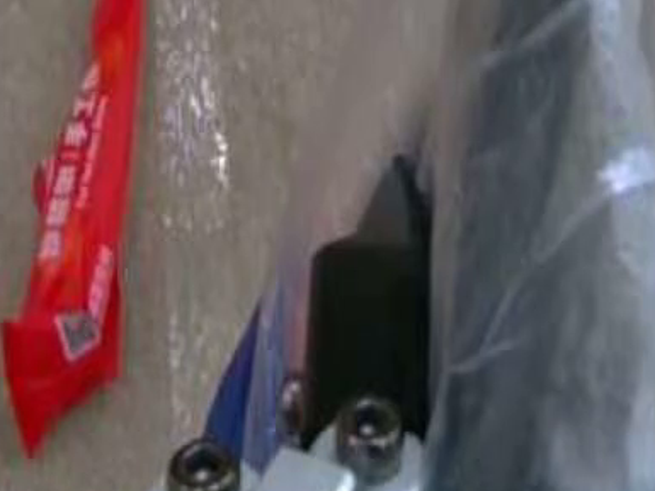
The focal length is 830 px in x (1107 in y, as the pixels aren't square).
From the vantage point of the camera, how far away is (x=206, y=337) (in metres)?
0.48

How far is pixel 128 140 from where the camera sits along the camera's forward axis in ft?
1.56

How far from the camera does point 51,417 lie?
0.43 m

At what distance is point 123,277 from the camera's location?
476 millimetres

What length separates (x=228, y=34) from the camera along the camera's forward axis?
1.808 ft

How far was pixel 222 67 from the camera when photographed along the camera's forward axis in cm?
54.2

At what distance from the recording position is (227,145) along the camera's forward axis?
525mm

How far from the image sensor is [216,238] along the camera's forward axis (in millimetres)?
502

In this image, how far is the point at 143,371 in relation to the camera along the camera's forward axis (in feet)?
1.52

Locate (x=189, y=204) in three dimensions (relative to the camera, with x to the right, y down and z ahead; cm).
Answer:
(-8.3, -1.9, 50.4)
